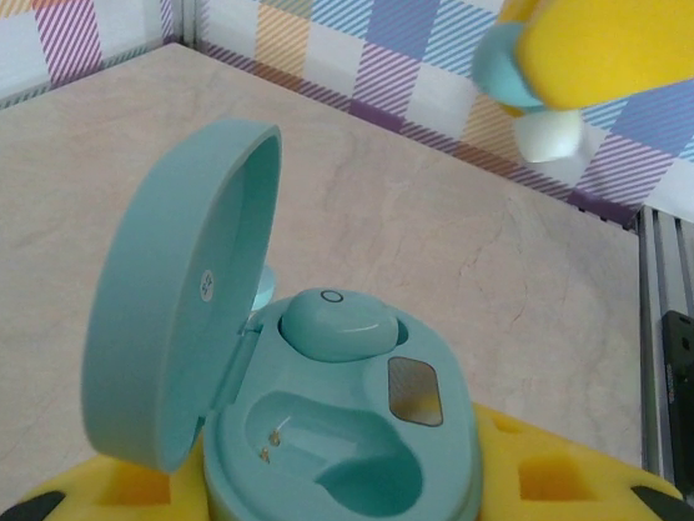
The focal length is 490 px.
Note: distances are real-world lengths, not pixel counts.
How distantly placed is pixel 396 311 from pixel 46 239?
0.414 metres

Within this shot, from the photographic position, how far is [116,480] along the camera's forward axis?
6.5cm

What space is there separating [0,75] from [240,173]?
0.621 meters

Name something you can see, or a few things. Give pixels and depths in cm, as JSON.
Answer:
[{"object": "empty well", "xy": [331, 456], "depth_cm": 6.9}, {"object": "rounded teal lid", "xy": [179, 299], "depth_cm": 5.1}, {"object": "seated earbud", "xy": [338, 325], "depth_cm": 8.4}, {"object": "teal oval plastic charging case", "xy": [360, 480], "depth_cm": 7.0}]

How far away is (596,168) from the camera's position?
666 mm

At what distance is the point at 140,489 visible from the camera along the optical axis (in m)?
0.067

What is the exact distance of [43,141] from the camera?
1.659 ft

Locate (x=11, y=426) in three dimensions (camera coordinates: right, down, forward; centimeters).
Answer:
(-20.9, 10.4, 30.2)

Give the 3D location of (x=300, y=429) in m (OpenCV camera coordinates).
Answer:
(-0.007, 0.025, 0.072)

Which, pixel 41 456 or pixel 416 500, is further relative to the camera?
pixel 41 456

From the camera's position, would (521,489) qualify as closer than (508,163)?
Yes

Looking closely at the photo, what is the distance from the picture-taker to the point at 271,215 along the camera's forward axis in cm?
9.5

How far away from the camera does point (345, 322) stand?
0.278 feet

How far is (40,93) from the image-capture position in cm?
59.3

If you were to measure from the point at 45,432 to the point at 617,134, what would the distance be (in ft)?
2.253

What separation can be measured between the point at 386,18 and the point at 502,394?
52.1 cm

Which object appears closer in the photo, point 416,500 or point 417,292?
point 416,500

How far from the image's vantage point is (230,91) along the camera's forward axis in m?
0.663
